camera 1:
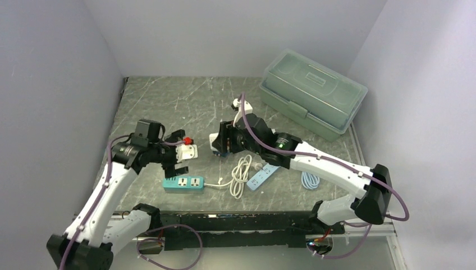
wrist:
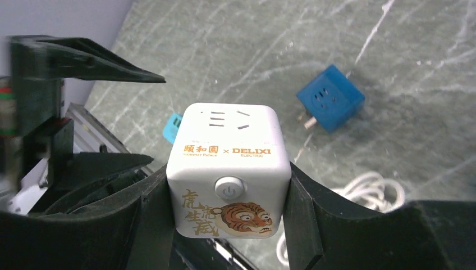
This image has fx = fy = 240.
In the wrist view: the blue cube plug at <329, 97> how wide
About 58 millimeters

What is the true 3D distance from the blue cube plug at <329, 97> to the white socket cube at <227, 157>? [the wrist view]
About 225 millimeters

